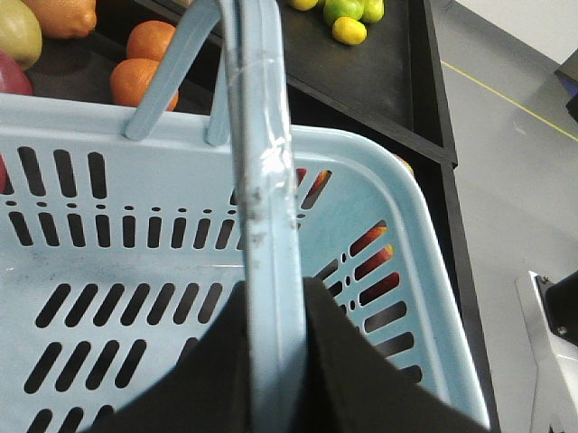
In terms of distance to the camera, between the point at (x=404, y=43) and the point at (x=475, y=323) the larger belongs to the point at (x=404, y=43).
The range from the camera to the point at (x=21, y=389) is 10.7 inches.
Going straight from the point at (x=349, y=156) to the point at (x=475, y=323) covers 11.3 inches.
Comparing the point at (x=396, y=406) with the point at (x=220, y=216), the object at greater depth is the point at (x=220, y=216).
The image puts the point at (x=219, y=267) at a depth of 13.6 inches.
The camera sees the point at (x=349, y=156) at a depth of 9.9 inches.
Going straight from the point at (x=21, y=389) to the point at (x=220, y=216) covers 6.2 inches.
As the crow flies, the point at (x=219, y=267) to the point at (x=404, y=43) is 38.5 inches.
